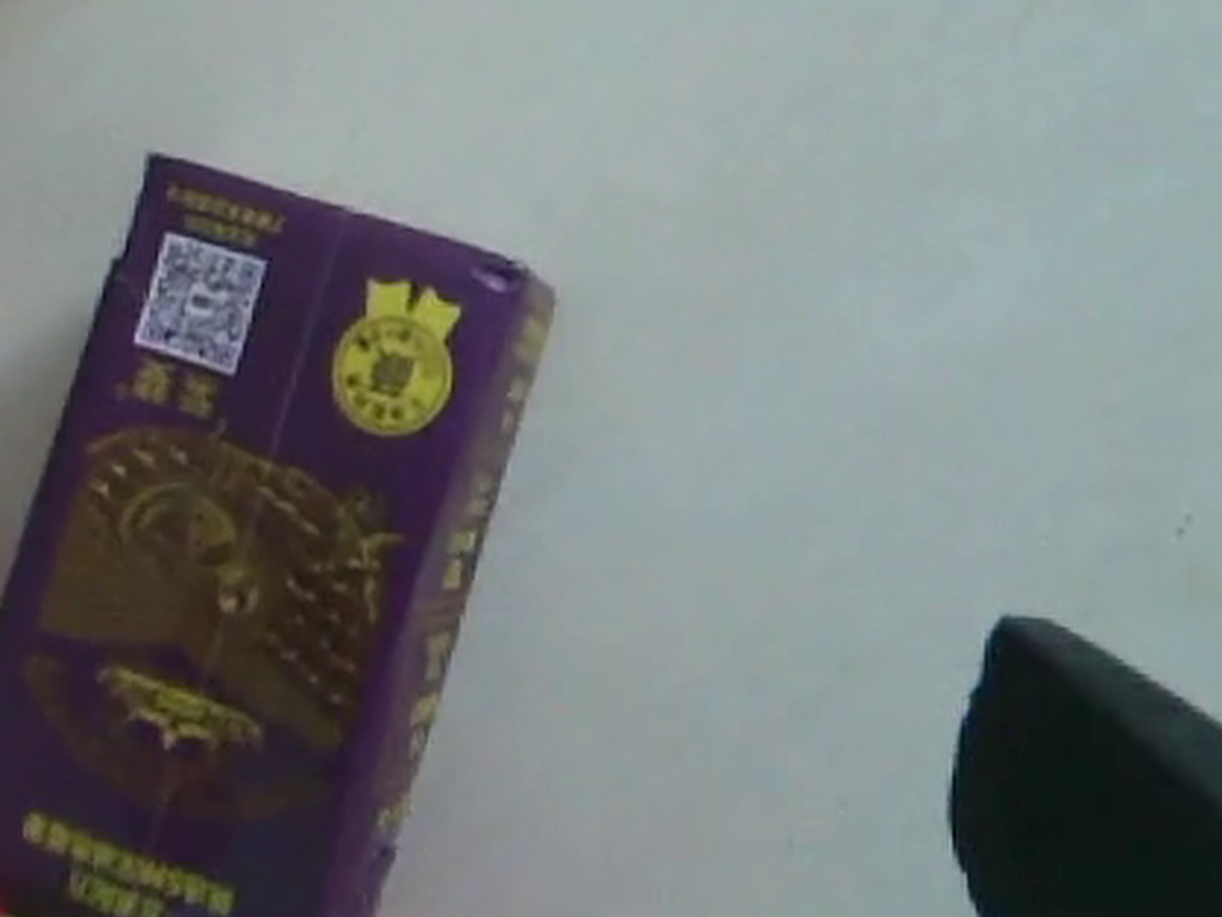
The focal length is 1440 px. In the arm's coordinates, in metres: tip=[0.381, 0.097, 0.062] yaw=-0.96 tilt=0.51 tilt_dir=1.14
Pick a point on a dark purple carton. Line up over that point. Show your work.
Dark purple carton: pixel (250, 581)
Where the gripper would land: (535, 618)
Offset right in the picture ≈ -0.026 m
Offset up in the picture ≈ 0.007 m
Picture right, in the arm's axes = (cos(yaw), sin(yaw)) = (cos(-0.96), sin(-0.96)) = (0.574, -0.819)
Picture up, in the arm's axes = (-sin(yaw), cos(yaw)) = (0.819, 0.574)
Move = offset right * picture right + offset up * picture up = -0.026 * (0.574, -0.819) + 0.007 * (0.819, 0.574) = (-0.009, 0.025) m
Target = tip + move = (0.381, 0.097) + (-0.009, 0.025) = (0.372, 0.122) m
Length of the move = sqrt((-0.009)^2 + 0.025^2) = 0.027 m
Lined up before the move (within 0.02 m)? 0.027 >= 0.02, so no
